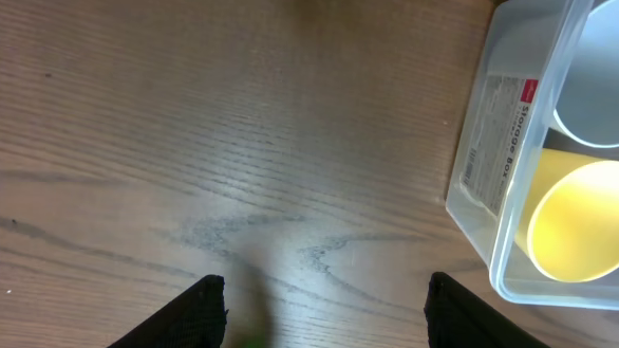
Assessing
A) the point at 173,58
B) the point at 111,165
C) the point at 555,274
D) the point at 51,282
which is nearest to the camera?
the point at 555,274

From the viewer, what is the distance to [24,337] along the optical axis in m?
0.309

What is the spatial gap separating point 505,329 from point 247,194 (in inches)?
8.96

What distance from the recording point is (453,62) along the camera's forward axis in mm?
246

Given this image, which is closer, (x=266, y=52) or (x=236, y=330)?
(x=266, y=52)

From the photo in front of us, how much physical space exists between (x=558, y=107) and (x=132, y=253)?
324 millimetres

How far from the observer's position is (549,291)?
19.7cm

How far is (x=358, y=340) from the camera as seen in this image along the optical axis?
326 mm

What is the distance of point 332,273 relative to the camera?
0.986 ft

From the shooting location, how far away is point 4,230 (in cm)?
27.4

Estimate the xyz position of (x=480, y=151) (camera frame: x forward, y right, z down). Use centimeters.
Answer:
(22.6, 11.4, -1.5)

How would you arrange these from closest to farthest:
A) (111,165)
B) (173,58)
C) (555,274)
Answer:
(555,274) → (173,58) → (111,165)

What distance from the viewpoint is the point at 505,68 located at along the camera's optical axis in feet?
0.678

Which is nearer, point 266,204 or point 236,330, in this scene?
point 266,204

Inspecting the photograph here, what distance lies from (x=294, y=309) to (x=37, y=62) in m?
0.273

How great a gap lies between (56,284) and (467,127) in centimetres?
35.7

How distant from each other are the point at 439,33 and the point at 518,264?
16.1 centimetres

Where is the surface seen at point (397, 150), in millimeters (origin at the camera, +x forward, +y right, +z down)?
(266, 69, -18)

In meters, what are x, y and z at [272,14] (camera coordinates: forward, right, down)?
(0.231, -0.025, -0.108)

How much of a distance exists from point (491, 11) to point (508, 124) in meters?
0.098

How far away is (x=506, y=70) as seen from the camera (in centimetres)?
20.6

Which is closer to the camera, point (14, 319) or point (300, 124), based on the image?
point (300, 124)

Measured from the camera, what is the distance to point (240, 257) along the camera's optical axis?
292 mm
